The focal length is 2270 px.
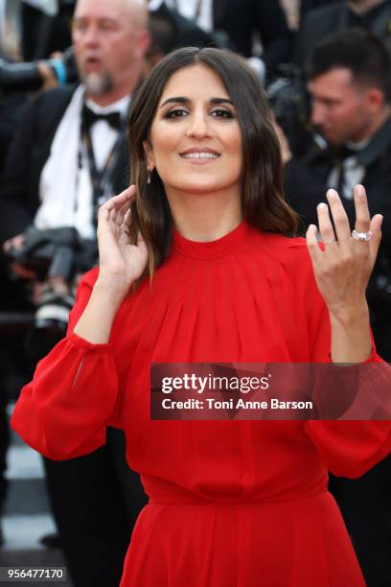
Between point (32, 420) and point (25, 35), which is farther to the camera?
point (25, 35)

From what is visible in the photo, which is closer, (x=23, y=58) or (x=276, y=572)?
(x=276, y=572)

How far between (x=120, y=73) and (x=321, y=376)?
15.1ft

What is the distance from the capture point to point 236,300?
4.82 m

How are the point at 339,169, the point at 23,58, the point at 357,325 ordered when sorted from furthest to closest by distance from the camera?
the point at 23,58 > the point at 339,169 > the point at 357,325

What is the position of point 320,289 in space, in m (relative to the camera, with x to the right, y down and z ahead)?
(0.24, -0.01, 4.37)

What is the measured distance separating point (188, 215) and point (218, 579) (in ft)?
2.86

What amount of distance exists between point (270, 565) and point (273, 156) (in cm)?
94

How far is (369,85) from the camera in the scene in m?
9.37

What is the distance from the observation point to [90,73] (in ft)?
29.0

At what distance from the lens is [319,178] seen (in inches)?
342

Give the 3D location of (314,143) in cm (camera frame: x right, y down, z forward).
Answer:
(48, -60, 912)

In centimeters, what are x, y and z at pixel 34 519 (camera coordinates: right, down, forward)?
(-75, 105, 1059)

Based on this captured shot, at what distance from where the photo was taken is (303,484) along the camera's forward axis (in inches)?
186

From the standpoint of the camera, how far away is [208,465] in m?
4.61

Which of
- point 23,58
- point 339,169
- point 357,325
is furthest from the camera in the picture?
point 23,58

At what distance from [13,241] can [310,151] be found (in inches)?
59.4

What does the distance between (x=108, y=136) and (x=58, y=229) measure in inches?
35.1

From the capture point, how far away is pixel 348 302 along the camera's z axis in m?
4.32

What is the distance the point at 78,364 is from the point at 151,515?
0.41 m

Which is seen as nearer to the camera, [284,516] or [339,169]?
[284,516]

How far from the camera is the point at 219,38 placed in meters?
11.0

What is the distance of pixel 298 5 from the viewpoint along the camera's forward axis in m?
13.0
